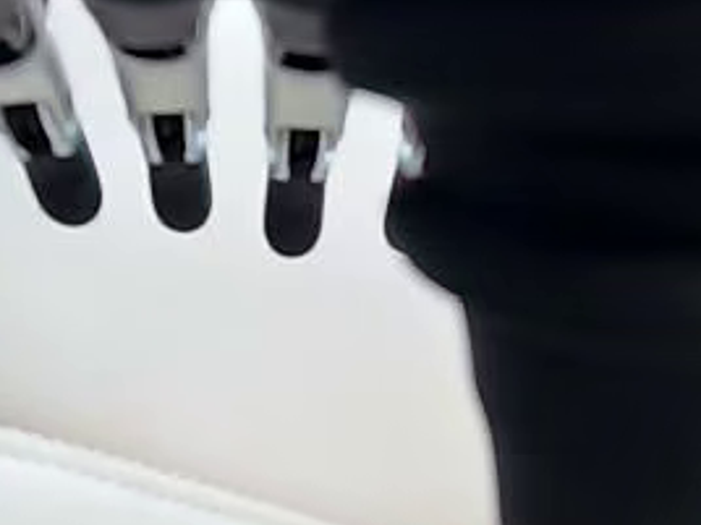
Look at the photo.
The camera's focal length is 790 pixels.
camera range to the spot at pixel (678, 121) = 1.9 inches
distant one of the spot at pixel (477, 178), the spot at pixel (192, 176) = the spot at pixel (192, 176)
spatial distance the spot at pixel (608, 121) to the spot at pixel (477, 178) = 0.4 inches
